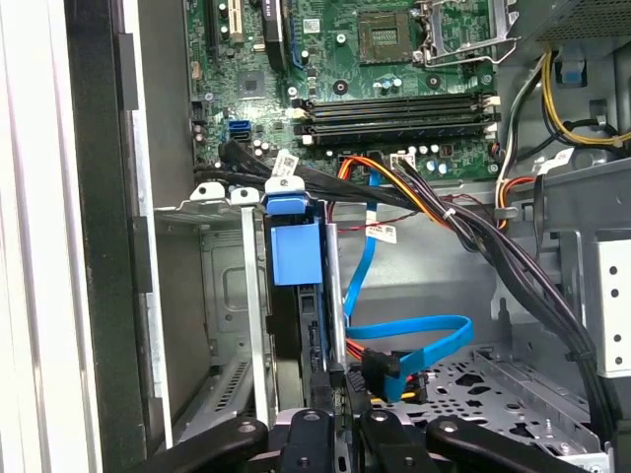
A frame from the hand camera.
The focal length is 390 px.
For my depth test, please say which of the surface at column 92, row 313 and the surface at column 460, row 354 is the farther object. Reply in plain English.
The surface at column 460, row 354, it's more distant.

What's the spatial distance between the surface at column 533, row 50 and the surface at column 517, row 103? Round it. Reply in plain English.
Around 4 centimetres.

From this vantage point, how far off is the surface at column 529, row 141? Round it. Reply in plain English.
It's about 32 centimetres away.

What is the depth value of the surface at column 198, row 219? Round it. Reply in plain English.
27 centimetres.

